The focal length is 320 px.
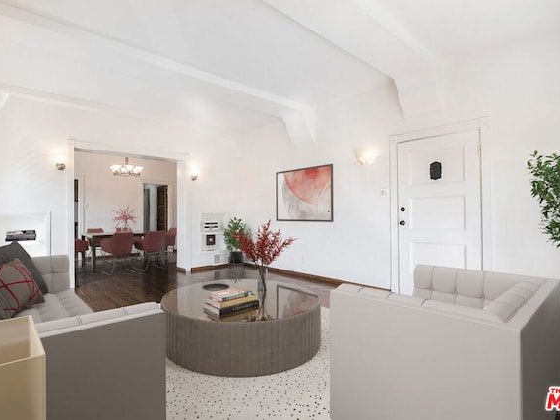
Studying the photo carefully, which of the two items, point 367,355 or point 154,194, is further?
point 154,194

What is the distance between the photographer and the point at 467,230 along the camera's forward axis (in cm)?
371

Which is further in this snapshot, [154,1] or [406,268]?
[406,268]

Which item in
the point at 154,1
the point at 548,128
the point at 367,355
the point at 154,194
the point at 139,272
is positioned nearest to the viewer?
the point at 367,355

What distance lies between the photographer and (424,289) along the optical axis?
2.28 metres

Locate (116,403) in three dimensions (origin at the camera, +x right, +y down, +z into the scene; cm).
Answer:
(-59, 70, 115)

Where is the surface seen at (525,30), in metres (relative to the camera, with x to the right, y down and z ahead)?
(2.38, -1.75, 3.12)

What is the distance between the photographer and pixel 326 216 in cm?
526

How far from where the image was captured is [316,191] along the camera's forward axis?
542 cm

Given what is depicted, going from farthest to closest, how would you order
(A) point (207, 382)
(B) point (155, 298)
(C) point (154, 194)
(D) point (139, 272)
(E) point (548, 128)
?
(C) point (154, 194), (D) point (139, 272), (B) point (155, 298), (E) point (548, 128), (A) point (207, 382)

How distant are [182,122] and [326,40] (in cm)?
364

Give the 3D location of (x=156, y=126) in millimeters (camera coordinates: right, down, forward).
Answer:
(-2268, -1542, 5885)

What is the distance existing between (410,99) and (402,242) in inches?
71.9

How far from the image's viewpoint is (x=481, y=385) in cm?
111

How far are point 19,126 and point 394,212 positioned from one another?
5358mm

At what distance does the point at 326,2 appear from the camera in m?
2.47

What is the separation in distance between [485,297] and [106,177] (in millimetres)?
8686

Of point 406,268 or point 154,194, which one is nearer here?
point 406,268

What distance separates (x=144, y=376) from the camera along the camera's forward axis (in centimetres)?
122

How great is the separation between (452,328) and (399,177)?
3.38m

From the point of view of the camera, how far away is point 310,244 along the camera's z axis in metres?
5.52

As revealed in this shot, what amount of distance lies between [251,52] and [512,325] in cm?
336

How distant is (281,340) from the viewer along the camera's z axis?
7.23 feet
